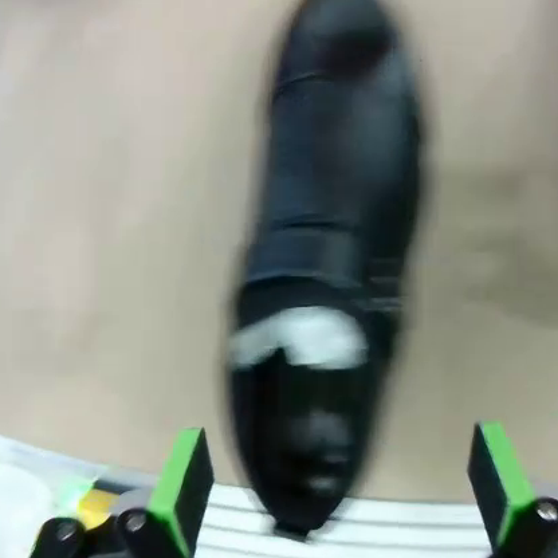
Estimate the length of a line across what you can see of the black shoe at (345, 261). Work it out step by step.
Real size ≈ 6.6 cm
Opposite edges: (249, 245), (403, 271)
Size in the image = sqrt((403 - 249)^2 + (271 - 245)^2) = 156 px
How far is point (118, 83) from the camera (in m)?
0.262
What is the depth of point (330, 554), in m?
0.471
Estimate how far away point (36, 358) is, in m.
0.306
